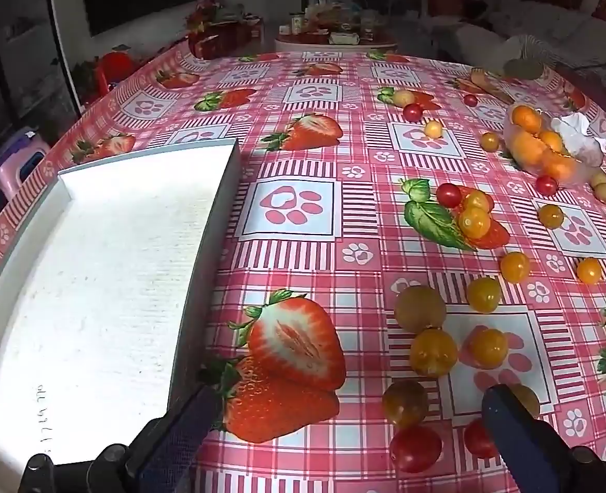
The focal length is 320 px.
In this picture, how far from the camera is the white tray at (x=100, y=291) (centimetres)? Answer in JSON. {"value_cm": 19.6}
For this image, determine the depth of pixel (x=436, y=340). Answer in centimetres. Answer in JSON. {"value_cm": 14.0}
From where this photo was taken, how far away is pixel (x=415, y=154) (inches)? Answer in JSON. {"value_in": 11.4}
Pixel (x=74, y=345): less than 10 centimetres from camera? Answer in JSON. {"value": false}
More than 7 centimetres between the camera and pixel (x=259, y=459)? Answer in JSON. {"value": true}
